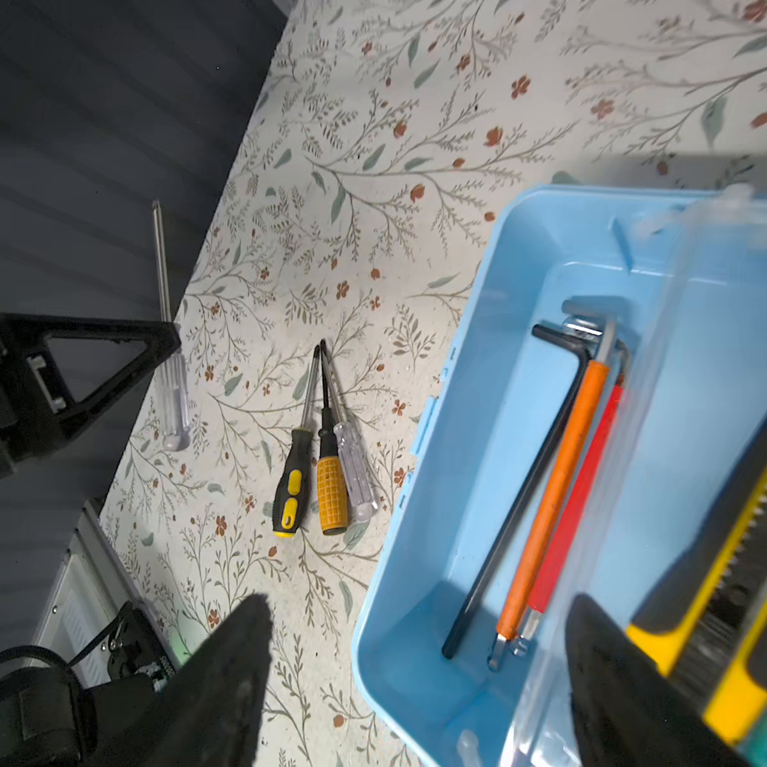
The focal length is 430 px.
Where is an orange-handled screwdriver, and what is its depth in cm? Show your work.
Location: (596, 371)
Endpoints: (493, 670), (614, 323)
Size in pixels = √((614 - 493)² + (670 - 323)²) = 367 px
Physical size ≈ 20.0 cm
Depth = focal length × physical size / size in pixels = 430 × 20.0 / 367 = 23.4 cm
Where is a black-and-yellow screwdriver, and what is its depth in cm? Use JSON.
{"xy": [293, 486], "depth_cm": 35.7}
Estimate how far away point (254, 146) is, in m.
0.547
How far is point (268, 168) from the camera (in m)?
0.517
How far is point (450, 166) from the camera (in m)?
0.360
